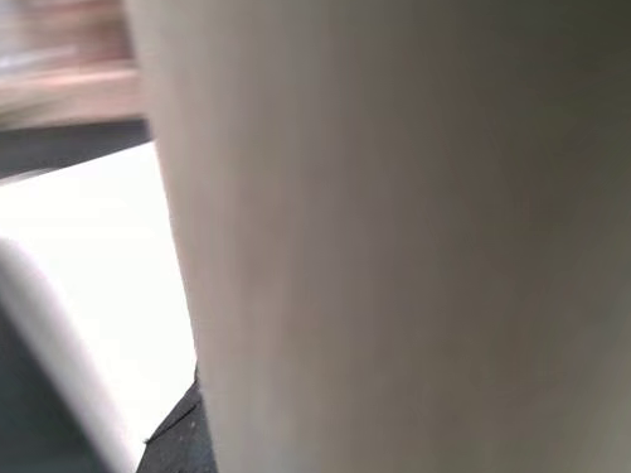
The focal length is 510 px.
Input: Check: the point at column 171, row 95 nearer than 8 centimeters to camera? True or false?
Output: True
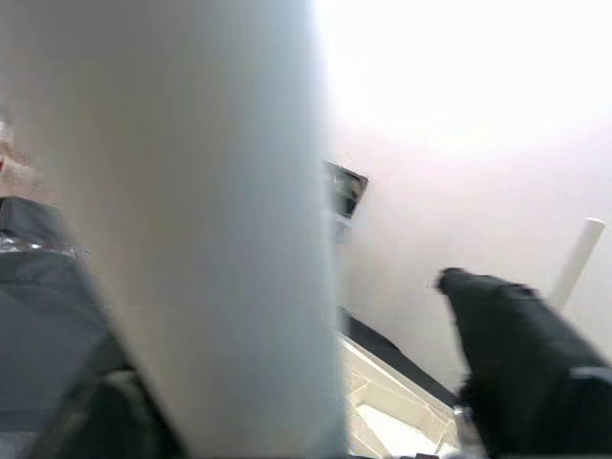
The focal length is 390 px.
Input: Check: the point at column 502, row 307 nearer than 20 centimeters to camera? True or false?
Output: True
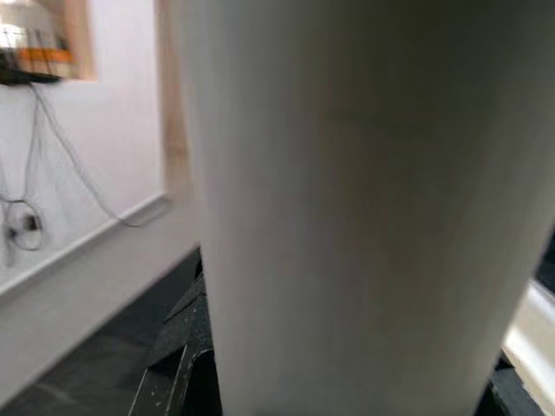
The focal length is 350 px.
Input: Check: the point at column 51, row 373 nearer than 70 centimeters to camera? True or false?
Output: True
